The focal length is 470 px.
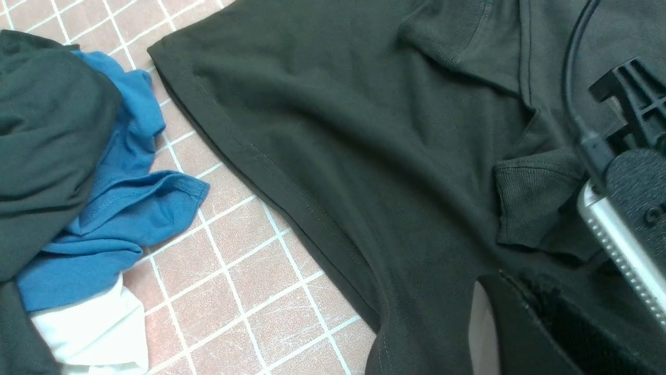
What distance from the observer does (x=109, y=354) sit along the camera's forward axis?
1.057ft

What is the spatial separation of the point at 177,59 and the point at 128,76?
0.052 m

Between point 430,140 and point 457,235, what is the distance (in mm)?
75

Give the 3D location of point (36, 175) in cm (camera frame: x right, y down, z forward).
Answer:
(-18.9, -1.1, 29.9)

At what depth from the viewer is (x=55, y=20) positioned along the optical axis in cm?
46.5

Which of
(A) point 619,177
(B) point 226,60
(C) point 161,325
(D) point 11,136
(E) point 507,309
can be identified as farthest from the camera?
(B) point 226,60

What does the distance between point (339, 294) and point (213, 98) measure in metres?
0.198

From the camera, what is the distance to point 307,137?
14.65 inches

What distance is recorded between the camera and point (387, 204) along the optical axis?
34.4 cm

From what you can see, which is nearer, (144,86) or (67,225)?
(67,225)

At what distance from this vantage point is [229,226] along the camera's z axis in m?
0.363

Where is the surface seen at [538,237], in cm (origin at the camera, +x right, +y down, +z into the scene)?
(13.7, 3.0, 31.7)

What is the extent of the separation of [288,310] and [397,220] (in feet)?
0.331

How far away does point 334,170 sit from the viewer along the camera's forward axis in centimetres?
35.9

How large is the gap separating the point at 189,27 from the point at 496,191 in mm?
304

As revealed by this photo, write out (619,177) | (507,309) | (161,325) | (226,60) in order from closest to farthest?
(507,309), (619,177), (161,325), (226,60)

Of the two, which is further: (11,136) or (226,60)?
(226,60)

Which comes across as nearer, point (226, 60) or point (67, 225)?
point (67, 225)

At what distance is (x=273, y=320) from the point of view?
13.09 inches

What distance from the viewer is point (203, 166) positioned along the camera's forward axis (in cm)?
38.3

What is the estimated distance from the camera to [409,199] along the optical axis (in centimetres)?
34.2

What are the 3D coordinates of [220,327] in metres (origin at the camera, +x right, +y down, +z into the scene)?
(-0.082, 0.097, 0.339)

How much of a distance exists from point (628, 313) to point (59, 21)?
542mm
